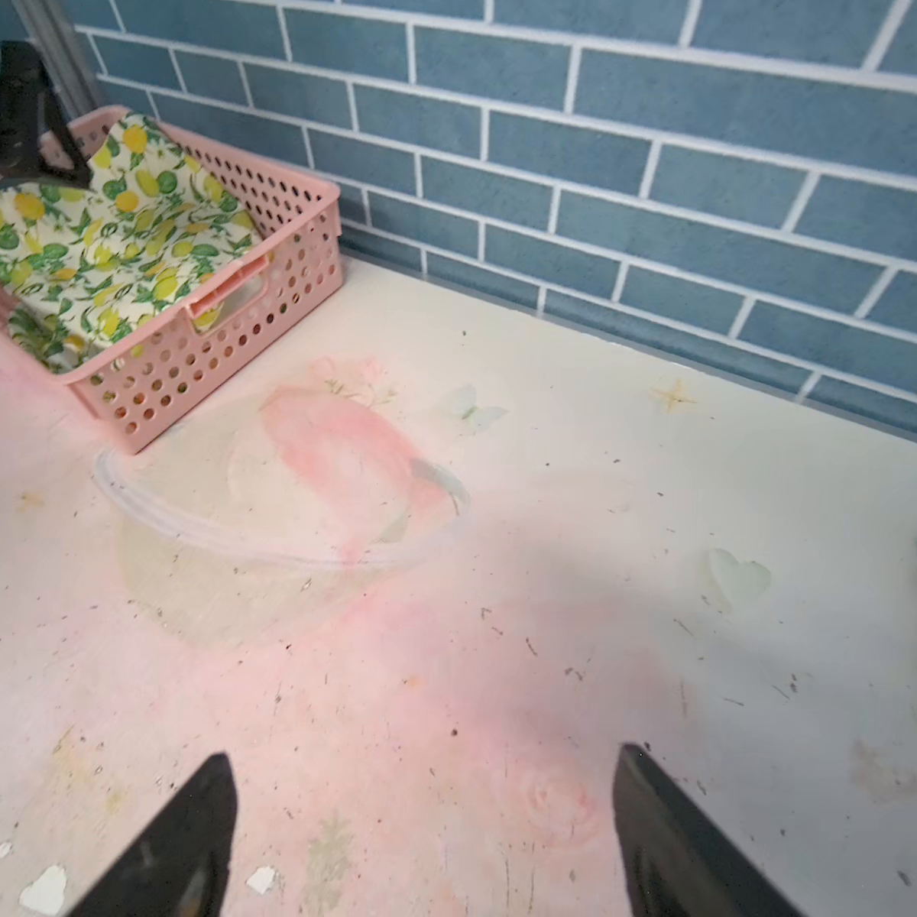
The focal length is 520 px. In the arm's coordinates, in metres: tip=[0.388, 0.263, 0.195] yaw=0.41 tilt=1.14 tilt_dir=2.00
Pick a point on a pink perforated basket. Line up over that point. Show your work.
Pink perforated basket: at (151, 377)
Where the gripper would land: (436, 858)
Error right in the image ≈ -0.185 m
Error up in the image ≈ 0.256 m
Image right, in the arm's axes = (cos(yaw), sin(yaw)) = (cos(0.41), sin(0.41)) = (0.917, 0.399)
Image up, in the arm's axes = (-sin(yaw), cos(yaw)) = (-0.399, 0.917)
Move = error right · image right + error up · image up = -0.185 · (0.917, 0.399) + 0.256 · (-0.399, 0.917) = (-0.272, 0.161) m
Goal = tip + move = (0.388, 0.263) + (-0.272, 0.161) = (0.116, 0.424) m
Length of the move = √((-0.272)² + 0.161²) = 0.316 m
Already lined up (within 0.02 m)? 0.316 ≥ 0.02, so no
